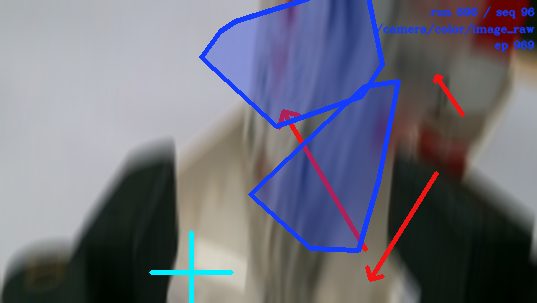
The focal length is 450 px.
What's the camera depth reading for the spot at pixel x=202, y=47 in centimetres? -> roughly 44 centimeters
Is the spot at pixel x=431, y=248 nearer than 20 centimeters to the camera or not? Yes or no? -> yes
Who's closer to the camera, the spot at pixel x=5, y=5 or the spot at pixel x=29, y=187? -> the spot at pixel x=29, y=187
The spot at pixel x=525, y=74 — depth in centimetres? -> roughly 44 centimeters
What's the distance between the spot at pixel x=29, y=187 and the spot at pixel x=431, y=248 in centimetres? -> roughly 31 centimeters
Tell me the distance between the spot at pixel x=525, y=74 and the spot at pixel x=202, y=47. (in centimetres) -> roughly 32 centimeters
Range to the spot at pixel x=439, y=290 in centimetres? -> roughly 8 centimeters
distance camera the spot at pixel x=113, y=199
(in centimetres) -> roughly 8 centimeters
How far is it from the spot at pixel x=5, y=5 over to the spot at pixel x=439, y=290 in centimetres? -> roughly 56 centimeters
